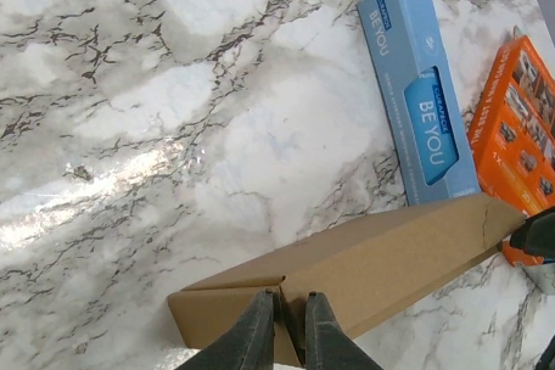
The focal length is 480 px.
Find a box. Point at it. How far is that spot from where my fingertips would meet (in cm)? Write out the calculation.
Where the fingertips would meet: pixel (290, 304), depth ≈ 14.9 cm
Box: pixel (398, 18), depth ≈ 29.0 cm
Ahead = object depth - fingertip depth = 29.0 - 14.9 = 14.1 cm
Right of the fingertips ≈ 6.0 cm
Down from the fingertips ≈ -15.7 cm
Total distance = √(ahead² + right² + down²) = √(14.1² + 6.0² + (-15.7)²) = 21.9 cm
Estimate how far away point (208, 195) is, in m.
0.227
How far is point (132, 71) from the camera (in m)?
0.212
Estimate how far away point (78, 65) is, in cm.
19.8
